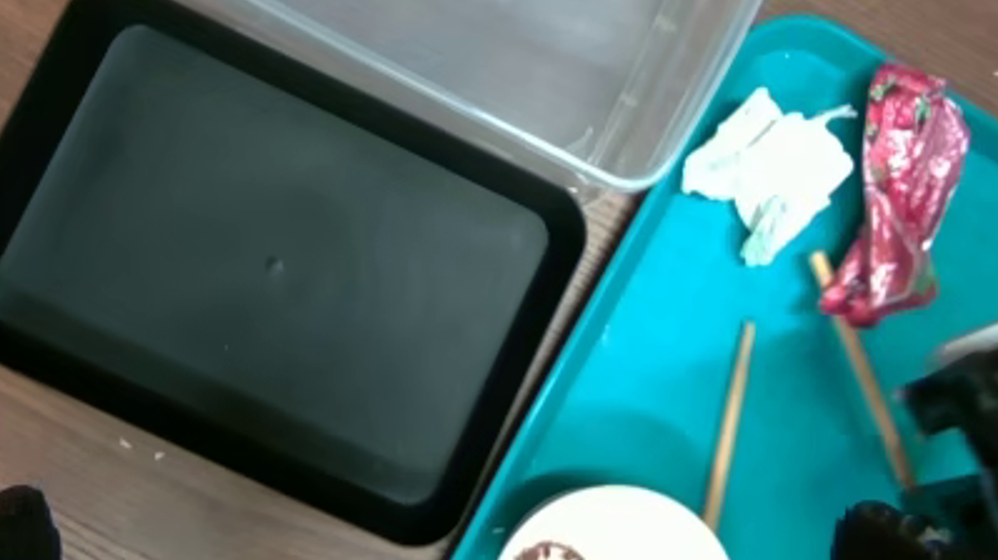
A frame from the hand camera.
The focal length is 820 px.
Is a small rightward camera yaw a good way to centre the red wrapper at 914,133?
yes

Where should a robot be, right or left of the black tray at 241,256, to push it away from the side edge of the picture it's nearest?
left

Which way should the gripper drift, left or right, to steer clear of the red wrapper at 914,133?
left

